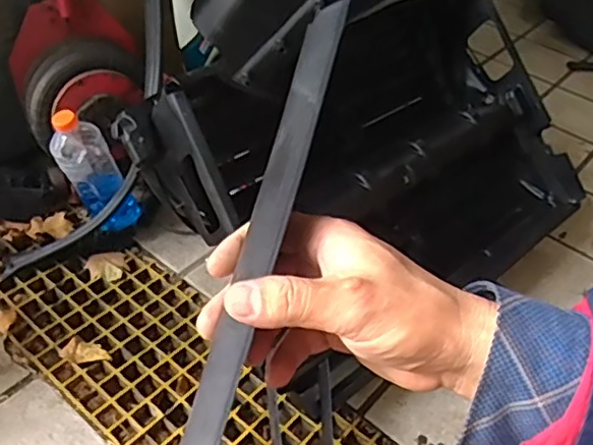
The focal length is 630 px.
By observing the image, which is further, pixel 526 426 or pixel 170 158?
pixel 170 158

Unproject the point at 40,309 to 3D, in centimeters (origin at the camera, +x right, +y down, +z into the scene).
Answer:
(-46.3, 15.6, 113.0)

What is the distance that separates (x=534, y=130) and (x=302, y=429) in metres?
0.794

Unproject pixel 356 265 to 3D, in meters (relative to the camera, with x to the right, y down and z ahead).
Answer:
(0.031, 0.022, 0.328)

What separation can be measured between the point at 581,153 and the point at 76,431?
4.560ft

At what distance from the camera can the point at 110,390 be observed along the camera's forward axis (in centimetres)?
102.2

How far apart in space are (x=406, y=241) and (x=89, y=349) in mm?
596

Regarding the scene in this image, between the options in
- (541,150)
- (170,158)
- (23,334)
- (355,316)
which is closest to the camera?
(355,316)

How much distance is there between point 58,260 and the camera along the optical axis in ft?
3.961

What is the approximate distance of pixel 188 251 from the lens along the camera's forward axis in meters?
1.266

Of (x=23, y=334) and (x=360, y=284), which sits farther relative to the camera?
(x=23, y=334)

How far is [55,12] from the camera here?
1252 millimetres

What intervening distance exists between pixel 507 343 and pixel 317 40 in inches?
8.20

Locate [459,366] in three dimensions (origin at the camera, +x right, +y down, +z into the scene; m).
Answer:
(0.085, 0.075, 0.326)

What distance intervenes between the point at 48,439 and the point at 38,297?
29.5 cm

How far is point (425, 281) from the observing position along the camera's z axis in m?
0.327

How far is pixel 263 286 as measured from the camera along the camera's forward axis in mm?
313

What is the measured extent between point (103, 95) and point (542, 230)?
930 mm

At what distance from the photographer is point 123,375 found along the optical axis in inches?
41.12

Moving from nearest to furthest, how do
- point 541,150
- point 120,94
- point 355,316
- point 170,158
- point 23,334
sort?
point 355,316 → point 170,158 → point 23,334 → point 120,94 → point 541,150

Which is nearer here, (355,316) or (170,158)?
(355,316)

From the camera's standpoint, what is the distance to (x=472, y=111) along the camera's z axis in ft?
4.241

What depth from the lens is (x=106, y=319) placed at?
1133 millimetres
